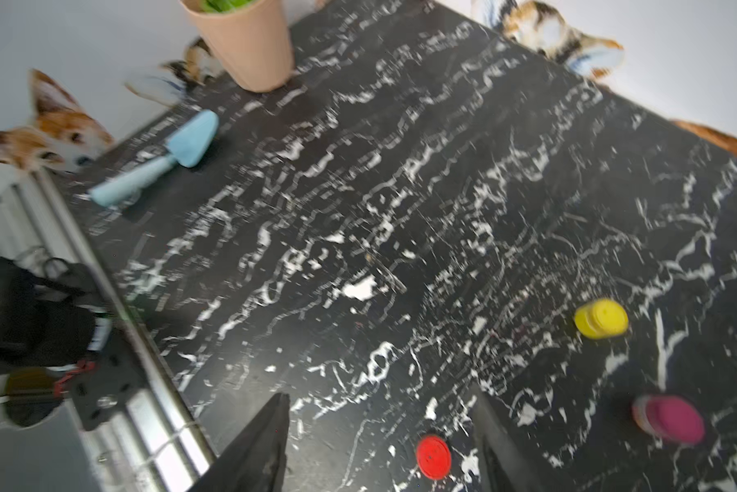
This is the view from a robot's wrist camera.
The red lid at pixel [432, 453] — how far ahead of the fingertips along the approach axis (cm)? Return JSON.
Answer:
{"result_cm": 9.3}
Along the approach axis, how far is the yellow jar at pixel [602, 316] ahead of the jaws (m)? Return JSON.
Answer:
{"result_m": 0.159}
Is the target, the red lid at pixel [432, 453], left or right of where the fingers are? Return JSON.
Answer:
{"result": "right"}
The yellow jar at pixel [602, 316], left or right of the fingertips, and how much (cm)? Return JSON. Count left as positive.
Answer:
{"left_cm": -22.0}
